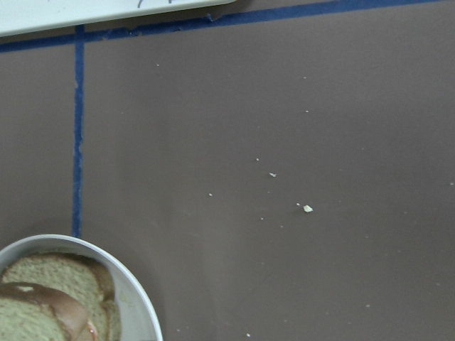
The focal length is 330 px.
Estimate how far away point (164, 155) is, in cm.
29.1
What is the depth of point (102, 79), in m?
0.306
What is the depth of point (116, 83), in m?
0.303
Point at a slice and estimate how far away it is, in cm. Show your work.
Position in the image: (76, 275)
Edge pixels: (25, 256), (118, 313)
Apparent span = sqrt((118 - 25)**2 + (313 - 256)**2) = 109 px
Real span ~ 9.5 cm
Distance from the camera = focal length * real span / apparent span = 330 * 9.5 / 109 = 28.8 cm
